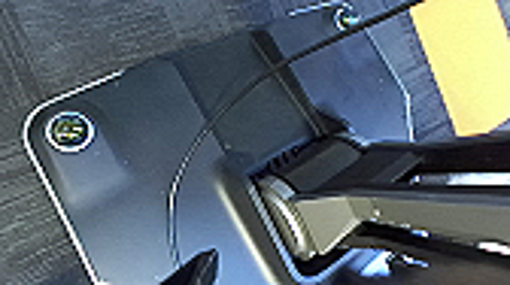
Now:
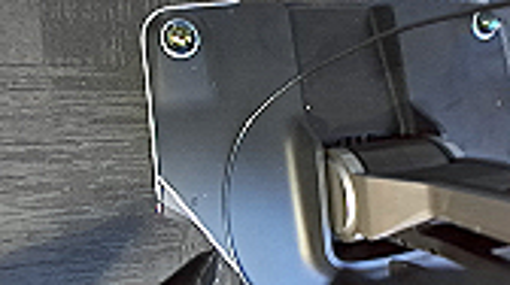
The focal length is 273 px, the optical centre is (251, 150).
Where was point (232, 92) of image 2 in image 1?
[146, 162]
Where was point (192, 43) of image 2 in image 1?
[86, 131]
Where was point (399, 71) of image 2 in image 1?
[296, 85]
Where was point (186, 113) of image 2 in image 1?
[105, 202]
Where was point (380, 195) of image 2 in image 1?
[314, 214]
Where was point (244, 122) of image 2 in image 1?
[171, 186]
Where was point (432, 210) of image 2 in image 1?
[358, 216]
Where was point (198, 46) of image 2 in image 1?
[94, 132]
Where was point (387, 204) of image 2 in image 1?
[323, 221]
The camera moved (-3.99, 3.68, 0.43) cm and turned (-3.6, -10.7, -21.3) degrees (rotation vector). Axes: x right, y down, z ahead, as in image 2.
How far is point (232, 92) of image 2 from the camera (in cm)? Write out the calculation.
Same point in image 1: (146, 162)
Lens distortion: small
Without the rotation = (146, 162) rotated by (3.6, 10.7, 21.3) degrees = (206, 117)
Parallax in x = 206 − 232 = -26 px
Pixels from centre = 206 − 251 = -45 px
Depth = (focal length × move right − pixels from centre × move ahead) ÷ parallax = (273 × (-3.99) − (-45) × 0.43) ÷ (-26) = (-1089.27 − (-19.35)) ÷ (-26) = -1069.92 ÷ (-26) = 41.2 cm
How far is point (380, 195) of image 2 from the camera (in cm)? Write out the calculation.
Same point in image 1: (314, 214)
Lens distortion: small
Without the rotation = (314, 214) rotated by (3.6, 10.7, 21.3) degrees = (342, 228)
Parallax in x = 342 − 380 = -38 px
Pixels from centre = 342 − 251 = 91 px
Depth = (focal length × move right − pixels from centre × move ahead) ÷ parallax = (273 × (-3.99) − 91 × 0.43) ÷ (-38) = (-1089.27 − 39.13) ÷ (-38) = -1128.4 ÷ (-38) = 29.7 cm
